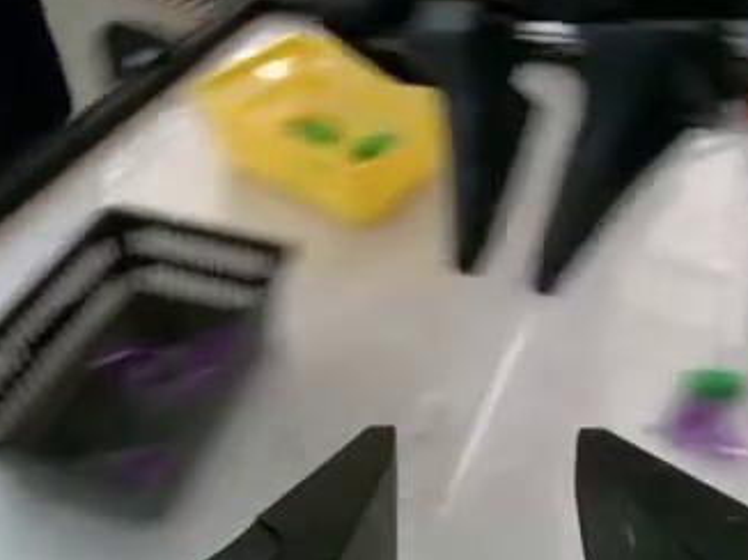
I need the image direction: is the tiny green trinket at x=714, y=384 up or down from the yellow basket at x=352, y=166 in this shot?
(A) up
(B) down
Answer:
B
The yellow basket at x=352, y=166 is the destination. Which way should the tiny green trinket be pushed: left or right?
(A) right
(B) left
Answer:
B
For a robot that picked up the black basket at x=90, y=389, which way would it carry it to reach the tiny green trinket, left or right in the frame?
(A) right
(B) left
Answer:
A
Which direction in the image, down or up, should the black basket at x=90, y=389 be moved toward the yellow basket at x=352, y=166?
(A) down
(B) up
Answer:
B
